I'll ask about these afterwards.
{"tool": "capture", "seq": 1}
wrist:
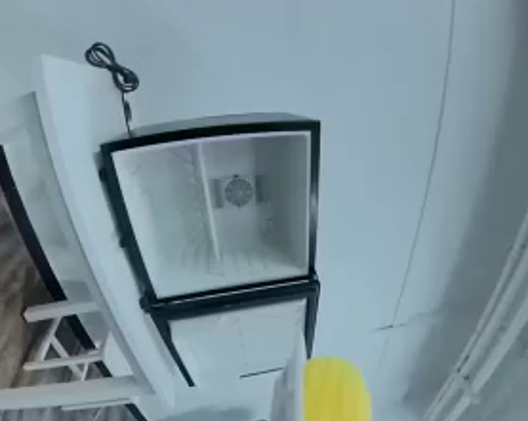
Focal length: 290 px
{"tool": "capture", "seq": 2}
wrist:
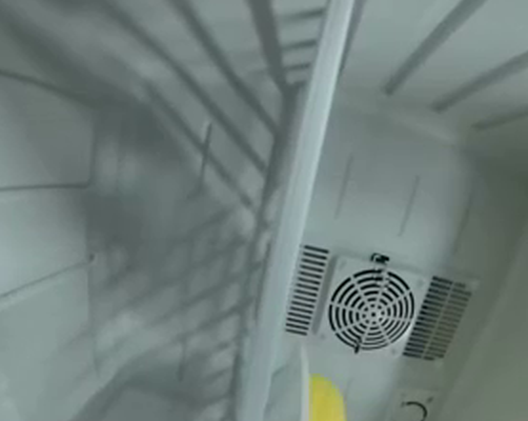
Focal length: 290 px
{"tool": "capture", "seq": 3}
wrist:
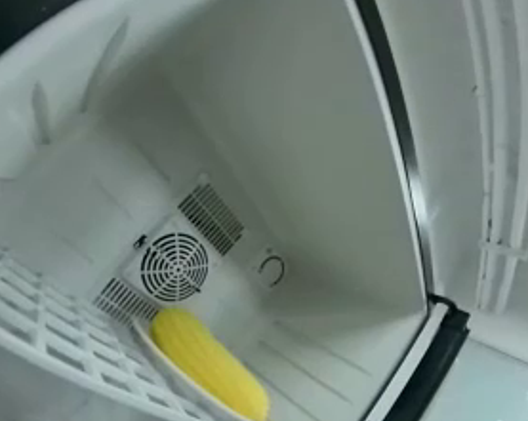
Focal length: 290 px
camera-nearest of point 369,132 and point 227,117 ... Point 369,132
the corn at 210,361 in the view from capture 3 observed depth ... 23cm
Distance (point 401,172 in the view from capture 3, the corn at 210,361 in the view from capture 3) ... 23cm
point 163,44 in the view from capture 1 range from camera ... 106cm
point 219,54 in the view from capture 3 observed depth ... 22cm
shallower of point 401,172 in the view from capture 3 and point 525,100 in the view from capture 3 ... Point 401,172 in the view from capture 3
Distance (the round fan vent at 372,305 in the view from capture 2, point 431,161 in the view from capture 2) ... 14cm
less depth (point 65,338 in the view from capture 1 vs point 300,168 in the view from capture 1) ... Point 300,168 in the view from capture 1
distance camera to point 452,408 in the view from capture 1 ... 181cm
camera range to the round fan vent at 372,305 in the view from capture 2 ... 23cm
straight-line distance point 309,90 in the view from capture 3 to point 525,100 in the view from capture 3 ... 165cm
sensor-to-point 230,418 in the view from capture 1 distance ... 198cm
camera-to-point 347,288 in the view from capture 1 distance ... 168cm
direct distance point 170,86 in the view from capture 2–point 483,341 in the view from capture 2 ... 38cm
